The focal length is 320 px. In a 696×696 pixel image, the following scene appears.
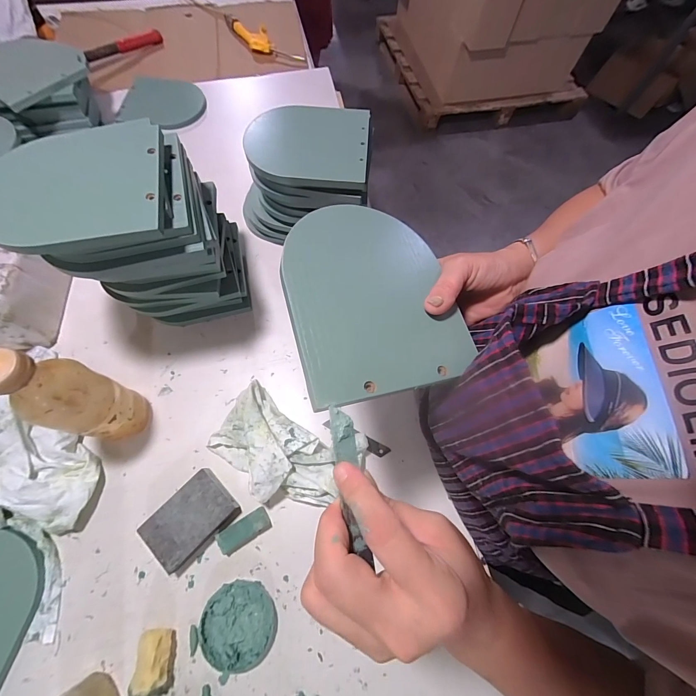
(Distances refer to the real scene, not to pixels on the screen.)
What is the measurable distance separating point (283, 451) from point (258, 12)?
1.325 m

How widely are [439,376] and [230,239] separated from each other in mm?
446

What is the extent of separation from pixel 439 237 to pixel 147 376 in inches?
68.92

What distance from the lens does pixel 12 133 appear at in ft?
1.895

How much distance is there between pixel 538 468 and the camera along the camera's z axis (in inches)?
7.85

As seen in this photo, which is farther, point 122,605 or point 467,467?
point 122,605

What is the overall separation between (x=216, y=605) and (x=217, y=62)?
4.042ft

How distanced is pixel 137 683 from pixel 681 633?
0.462 metres

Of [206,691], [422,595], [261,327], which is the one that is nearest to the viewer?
[422,595]

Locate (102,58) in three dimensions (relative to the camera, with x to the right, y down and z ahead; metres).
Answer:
(-0.599, -0.706, 0.781)

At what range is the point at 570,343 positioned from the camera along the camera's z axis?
0.232 metres

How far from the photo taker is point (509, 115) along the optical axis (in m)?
2.244

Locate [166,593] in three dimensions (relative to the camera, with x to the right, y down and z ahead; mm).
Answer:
(-219, 297, 388)

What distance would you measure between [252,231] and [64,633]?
609 millimetres

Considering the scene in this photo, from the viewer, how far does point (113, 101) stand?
745 millimetres

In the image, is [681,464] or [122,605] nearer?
[681,464]

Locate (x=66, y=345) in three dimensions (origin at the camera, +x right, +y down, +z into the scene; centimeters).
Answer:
(-44.7, -0.4, 50.9)

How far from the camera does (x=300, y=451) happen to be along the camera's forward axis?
15.95 inches

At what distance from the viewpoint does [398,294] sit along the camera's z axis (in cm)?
28.8

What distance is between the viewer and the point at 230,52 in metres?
0.884

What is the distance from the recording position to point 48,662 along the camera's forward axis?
36.2 cm

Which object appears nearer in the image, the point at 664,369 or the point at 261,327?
the point at 664,369

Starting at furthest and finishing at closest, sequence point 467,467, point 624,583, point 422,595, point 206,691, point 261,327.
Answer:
point 261,327 → point 206,691 → point 467,467 → point 624,583 → point 422,595
